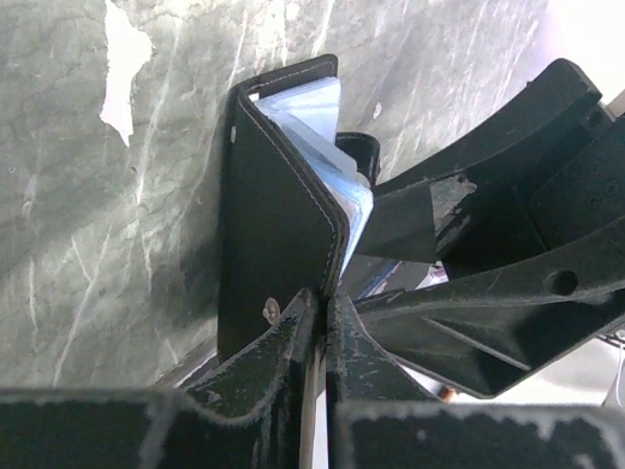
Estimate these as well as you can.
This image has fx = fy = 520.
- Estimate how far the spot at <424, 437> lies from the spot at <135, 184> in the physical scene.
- about 6.1 in
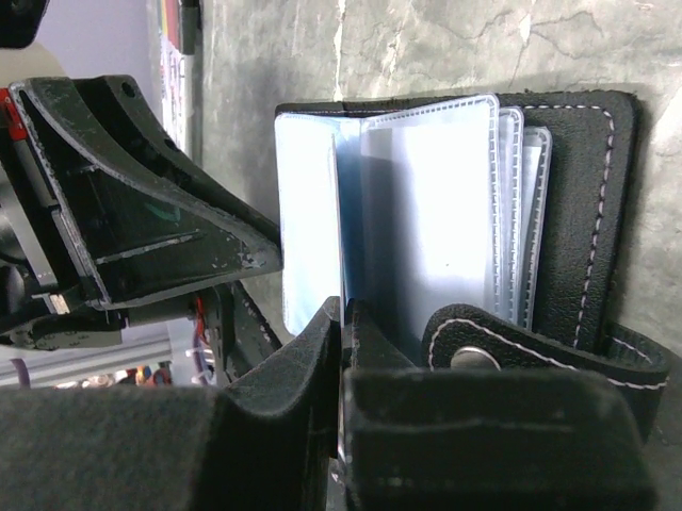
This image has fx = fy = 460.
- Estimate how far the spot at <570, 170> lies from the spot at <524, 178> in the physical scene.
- about 0.4 in
